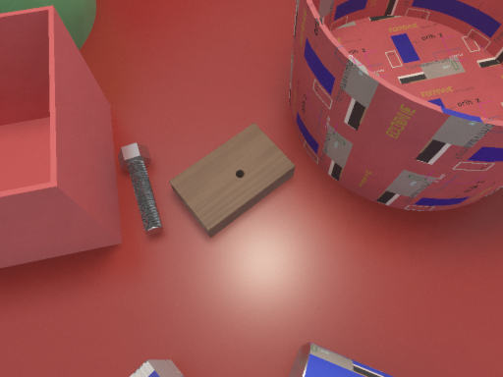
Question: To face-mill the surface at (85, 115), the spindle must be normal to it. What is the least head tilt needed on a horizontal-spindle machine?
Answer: Roughly 0 degrees.

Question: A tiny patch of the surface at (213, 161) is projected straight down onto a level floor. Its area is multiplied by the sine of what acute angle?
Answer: Roughly 90 degrees.

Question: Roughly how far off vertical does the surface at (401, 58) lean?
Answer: Roughly 90 degrees.

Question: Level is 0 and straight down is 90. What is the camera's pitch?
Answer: Roughly 67 degrees.

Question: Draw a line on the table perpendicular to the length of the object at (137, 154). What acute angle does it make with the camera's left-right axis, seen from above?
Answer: Roughly 19 degrees.

